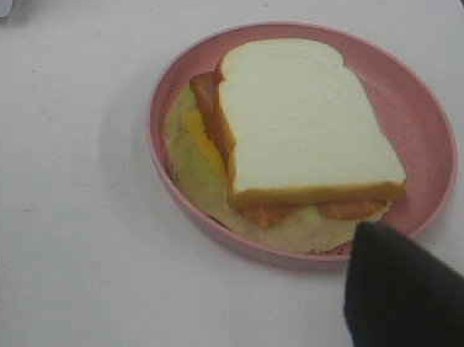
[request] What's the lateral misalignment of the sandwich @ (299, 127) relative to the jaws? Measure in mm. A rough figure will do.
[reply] 90 mm right
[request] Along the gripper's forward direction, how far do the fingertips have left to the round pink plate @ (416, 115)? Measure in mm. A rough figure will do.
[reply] about 315 mm
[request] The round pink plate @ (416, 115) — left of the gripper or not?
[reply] nope
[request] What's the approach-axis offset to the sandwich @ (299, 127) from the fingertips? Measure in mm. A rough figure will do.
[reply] about 265 mm
